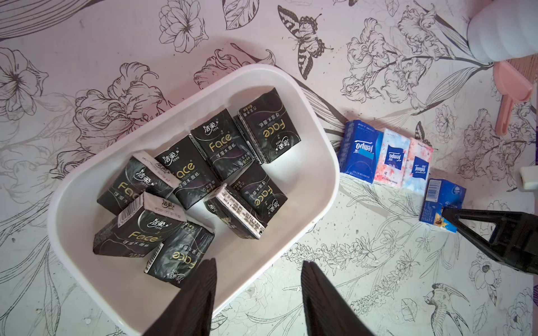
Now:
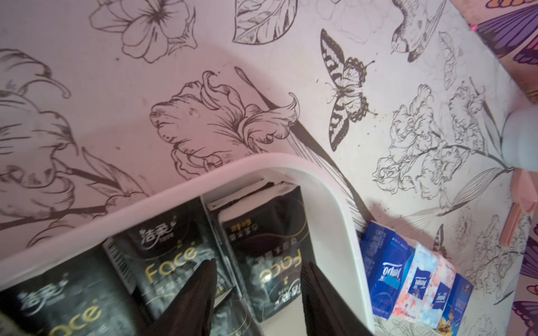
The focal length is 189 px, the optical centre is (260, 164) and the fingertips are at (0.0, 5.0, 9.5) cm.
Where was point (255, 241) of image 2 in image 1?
[256, 114]
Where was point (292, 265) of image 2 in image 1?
[280, 128]
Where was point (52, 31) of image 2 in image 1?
[146, 50]
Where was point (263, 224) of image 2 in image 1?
[258, 106]
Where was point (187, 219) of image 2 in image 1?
[223, 120]
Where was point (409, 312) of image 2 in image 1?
[389, 178]
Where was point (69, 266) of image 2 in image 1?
[178, 144]
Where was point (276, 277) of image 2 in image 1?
[272, 134]
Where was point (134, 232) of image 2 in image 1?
[200, 127]
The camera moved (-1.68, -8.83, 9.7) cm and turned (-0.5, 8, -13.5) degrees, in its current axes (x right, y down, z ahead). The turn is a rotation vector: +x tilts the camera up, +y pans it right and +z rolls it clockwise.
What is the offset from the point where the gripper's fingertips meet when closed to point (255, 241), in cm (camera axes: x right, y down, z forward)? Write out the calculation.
In image 1: (256, 114)
Lens distortion: small, but non-square pixels can throw off triangulation
Depth by eye ≈ 9.6 cm
Right of the camera ≈ -0.2 cm
Down from the camera ≈ 3.6 cm
Offset = (right, down, depth) - fingertips = (-0.2, 3.6, 9.6) - (0.0, 5.0, 9.5) = (-0.2, -1.4, 0.1) cm
Would the fingertips close on that exact spot? maybe
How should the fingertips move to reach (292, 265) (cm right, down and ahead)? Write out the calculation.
In image 1: (280, 128)
Lens distortion: small
Corrected for the turn = (280, 128) rotated by (0.5, -8, 13.5) degrees = (262, 129)
Disparity in y = 129 - 265 = -136 px
Pixels from centre = 129 - 164 = -35 px
Depth = (focal length * move down - pixels from centre * move ahead) / disparity = (189 * (-8.83) - (-35) * 9.7) / (-136) = (-1668.87 - (-339.5)) / (-136) = -1329.37 / (-136) = 9.8 cm
Right of the camera ≈ 1.7 cm
Down from the camera ≈ 4.9 cm
Offset = (right, down, depth) - fingertips = (1.7, 4.9, 9.8) - (0.0, 5.0, 9.5) = (1.7, -0.1, 0.3) cm
Would the fingertips close on that exact spot? yes
